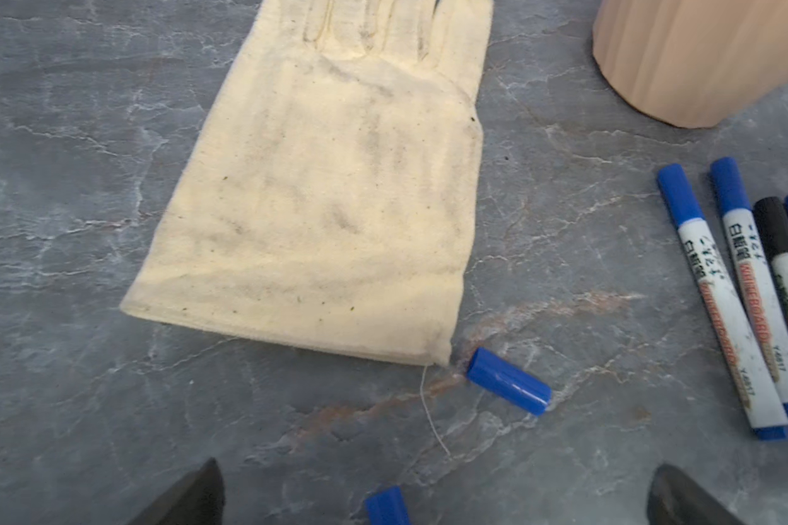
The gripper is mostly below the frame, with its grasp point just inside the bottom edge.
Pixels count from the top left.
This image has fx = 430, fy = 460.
Question: What is the projected distance from the fingertips to the marker pen located at x=740, y=348 along the approach direction?
Answer: 99 mm

Question: What lateral offset separates the marker pen located at x=740, y=348 from the gripper's fingertips?
Answer: right 153 mm

Question: Of the whiteboard marker located at x=752, y=271 and the blue cap located at x=492, y=372, which do my fingertips lie closer to?
Answer: the blue cap

